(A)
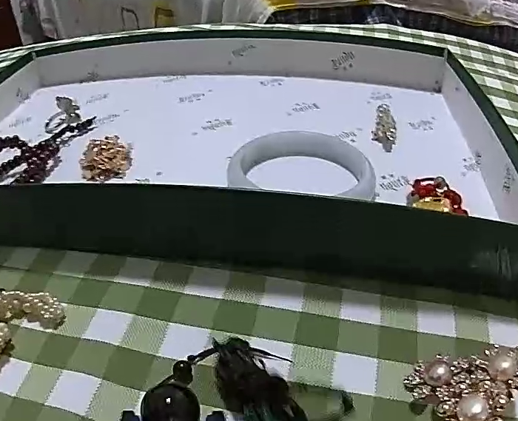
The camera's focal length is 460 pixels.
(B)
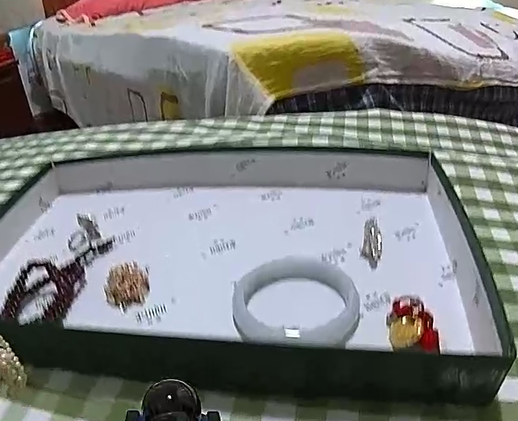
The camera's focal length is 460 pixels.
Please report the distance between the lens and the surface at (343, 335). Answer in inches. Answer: 8.7 inches.
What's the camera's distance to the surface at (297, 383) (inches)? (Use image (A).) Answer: 5.3 inches.
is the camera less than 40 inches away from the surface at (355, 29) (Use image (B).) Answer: Yes.
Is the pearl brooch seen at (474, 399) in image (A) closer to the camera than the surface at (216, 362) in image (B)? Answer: Yes.
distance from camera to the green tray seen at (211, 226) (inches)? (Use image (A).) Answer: 6.5 inches.
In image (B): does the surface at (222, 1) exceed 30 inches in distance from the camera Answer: Yes.
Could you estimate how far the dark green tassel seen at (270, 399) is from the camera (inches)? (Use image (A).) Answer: 4.8 inches.
